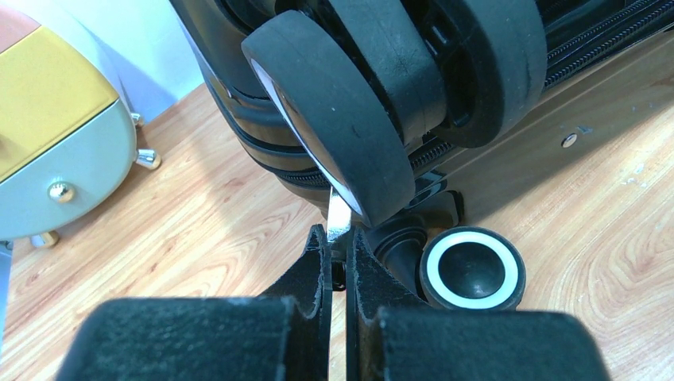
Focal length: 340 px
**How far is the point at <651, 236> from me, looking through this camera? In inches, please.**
8 in

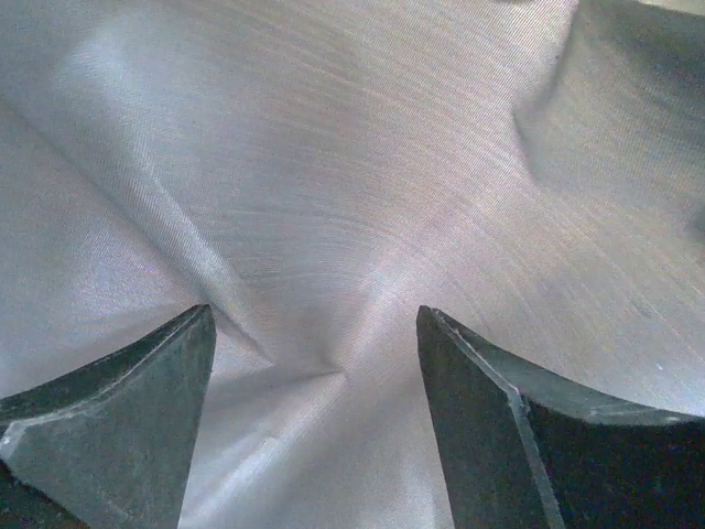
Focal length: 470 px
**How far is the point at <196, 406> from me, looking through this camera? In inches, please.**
5 in

